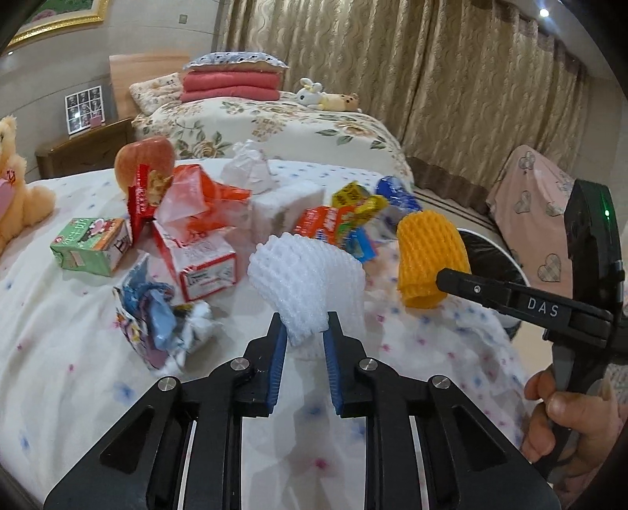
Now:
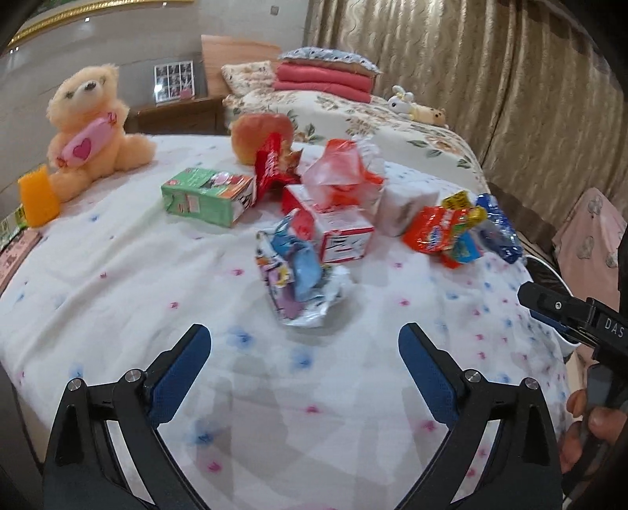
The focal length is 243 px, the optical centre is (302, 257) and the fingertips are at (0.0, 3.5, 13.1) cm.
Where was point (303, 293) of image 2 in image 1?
[161, 344]
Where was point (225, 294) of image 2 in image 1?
[107, 350]
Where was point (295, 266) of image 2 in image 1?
[151, 316]
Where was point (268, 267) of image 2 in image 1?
[124, 324]
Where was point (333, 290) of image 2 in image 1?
[189, 335]
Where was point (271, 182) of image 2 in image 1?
[142, 219]
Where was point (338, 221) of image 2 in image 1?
[198, 253]
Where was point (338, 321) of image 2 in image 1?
[208, 363]
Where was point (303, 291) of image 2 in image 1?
[160, 341]
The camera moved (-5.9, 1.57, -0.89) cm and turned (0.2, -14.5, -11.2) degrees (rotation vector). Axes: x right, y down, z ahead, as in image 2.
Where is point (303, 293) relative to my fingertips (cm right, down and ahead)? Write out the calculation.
Same point in image 1: (161, 344)
Lens distortion: too large to triangulate
Depth ≈ 14.4 cm
Right of the camera = (x - centre x) × depth / focal length = (303 - 302) × 14.4 / 243 = 0.1 cm
Down from the camera = (y - centre y) × depth / focal length = (293 - 257) × 14.4 / 243 = 2.1 cm
From the fingertips = (right, down, depth) - fingertips = (0.1, 2.1, 14.4) - (0.0, 3.5, 13.1) = (0.1, -1.4, 1.3) cm
Between the fingers? no
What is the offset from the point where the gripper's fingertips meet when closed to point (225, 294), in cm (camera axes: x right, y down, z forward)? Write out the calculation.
Same point in image 1: (107, 350)
Lens distortion: too large to triangulate
Depth ≈ 15.8 cm
Right of the camera ≈ -5.3 cm
Down from the camera ≈ 2.5 cm
From the fingertips = (right, down, depth) - fingertips = (-5.3, 2.5, 15.8) - (0.0, 3.5, 13.1) = (-5.3, -1.0, 2.7) cm
Between the fingers? no
